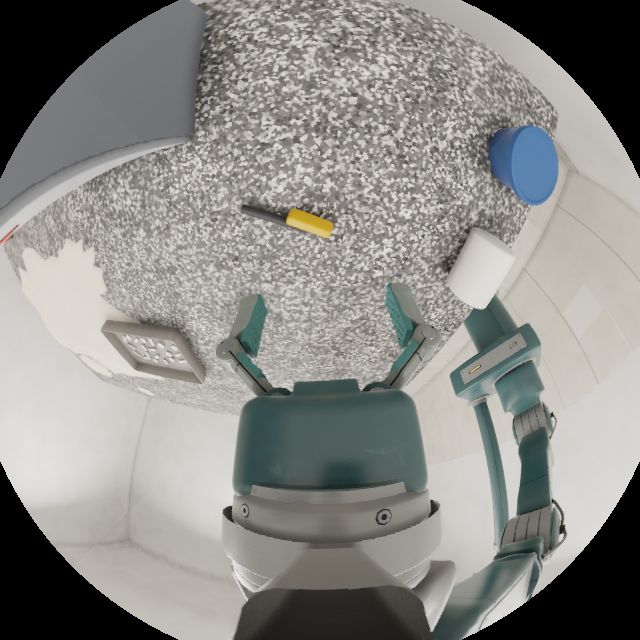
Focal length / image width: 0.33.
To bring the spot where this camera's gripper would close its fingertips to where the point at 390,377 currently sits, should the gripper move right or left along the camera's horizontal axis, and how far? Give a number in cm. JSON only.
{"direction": "right", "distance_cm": 2.5}

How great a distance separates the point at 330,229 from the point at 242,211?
10.8 cm

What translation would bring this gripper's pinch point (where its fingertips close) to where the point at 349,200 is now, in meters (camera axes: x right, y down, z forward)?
(0.032, -0.129, 0.102)

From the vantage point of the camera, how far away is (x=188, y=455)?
7.026ft

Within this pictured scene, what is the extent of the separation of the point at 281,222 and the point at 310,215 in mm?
36

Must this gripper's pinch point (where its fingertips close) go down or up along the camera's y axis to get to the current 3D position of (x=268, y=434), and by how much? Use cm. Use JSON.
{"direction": "down", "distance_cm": 4.5}

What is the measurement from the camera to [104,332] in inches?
13.81

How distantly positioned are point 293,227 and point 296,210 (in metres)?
0.02

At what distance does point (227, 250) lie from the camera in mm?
266

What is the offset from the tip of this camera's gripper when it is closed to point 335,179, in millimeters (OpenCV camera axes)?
(15, -146, 83)

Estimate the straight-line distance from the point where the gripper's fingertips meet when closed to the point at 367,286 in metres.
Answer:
0.22

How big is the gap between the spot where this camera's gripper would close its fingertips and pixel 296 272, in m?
0.19

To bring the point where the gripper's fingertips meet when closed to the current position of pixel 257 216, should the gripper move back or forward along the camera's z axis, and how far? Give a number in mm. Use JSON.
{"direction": "forward", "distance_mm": 103}

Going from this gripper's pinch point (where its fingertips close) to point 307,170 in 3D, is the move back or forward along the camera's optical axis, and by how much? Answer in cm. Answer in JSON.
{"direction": "forward", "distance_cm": 7.4}

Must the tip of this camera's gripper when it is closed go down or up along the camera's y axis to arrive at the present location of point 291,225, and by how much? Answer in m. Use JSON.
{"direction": "up", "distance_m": 0.097}

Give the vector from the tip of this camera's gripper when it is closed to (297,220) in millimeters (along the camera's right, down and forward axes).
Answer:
(-28, -99, 100)

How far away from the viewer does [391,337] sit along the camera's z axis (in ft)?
1.38

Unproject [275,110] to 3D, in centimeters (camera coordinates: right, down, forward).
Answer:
(-4.6, -21.7, 13.7)

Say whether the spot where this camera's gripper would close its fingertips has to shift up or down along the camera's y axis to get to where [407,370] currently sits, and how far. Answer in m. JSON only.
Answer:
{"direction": "down", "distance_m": 0.033}

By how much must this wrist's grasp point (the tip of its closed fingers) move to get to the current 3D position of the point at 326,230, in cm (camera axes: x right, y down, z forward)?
(0.5, -9.1, 11.0)
